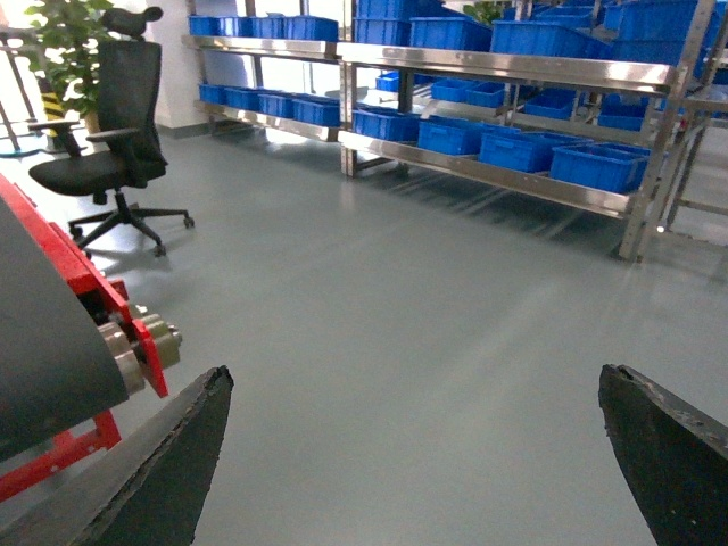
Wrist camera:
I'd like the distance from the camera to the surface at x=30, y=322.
0.49 m
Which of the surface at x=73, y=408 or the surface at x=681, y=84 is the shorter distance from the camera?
the surface at x=73, y=408
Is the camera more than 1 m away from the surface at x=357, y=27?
yep
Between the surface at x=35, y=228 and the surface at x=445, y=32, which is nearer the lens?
the surface at x=35, y=228
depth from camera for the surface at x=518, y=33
2.17 m
